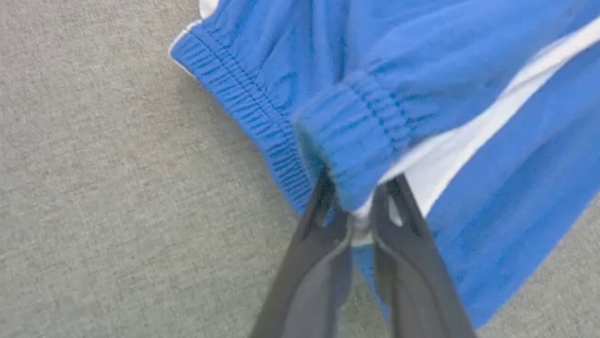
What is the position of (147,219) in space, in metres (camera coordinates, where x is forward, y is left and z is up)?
(0.182, 0.059, -0.019)

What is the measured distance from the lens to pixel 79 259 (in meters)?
0.177

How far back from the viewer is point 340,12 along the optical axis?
0.670 feet

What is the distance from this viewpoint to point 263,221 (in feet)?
0.607

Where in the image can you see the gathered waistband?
(354, 136)

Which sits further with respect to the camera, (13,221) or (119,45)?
(119,45)

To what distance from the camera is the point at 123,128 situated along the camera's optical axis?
191 mm

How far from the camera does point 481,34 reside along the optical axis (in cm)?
10.3

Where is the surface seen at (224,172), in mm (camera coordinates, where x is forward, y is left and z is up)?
(189, 30, -1)

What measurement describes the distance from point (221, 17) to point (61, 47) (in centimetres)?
7.2

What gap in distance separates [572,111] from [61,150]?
0.191m

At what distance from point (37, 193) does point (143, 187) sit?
0.128 feet

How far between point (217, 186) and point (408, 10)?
0.120 meters

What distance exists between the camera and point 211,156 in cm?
19.0

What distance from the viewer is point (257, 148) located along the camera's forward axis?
19.2 cm

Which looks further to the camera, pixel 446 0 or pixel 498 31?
pixel 446 0

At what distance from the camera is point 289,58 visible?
0.639 ft

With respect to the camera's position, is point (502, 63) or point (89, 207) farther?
point (89, 207)
